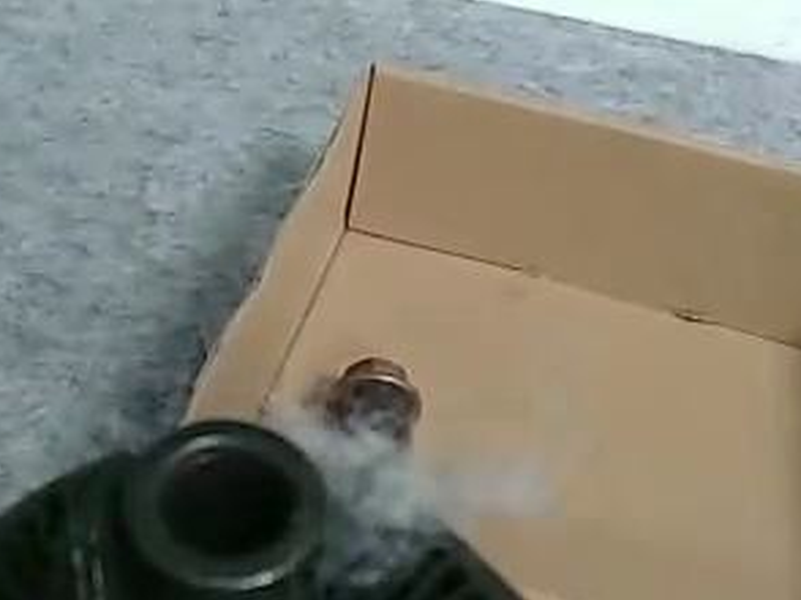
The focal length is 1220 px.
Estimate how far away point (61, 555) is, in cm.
10.9
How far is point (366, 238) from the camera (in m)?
0.338
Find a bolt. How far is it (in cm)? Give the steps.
Location: (374, 394)
Endpoints: (332, 384), (419, 407)
Size in pixels = sqrt((419 - 332)**2 + (407 - 384)**2) = 90 px
Real size ~ 2.0 cm
Depth = focal length * real size / size in pixels = 1220 * 2.0 / 90 = 27.1 cm
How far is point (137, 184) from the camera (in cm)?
34.8
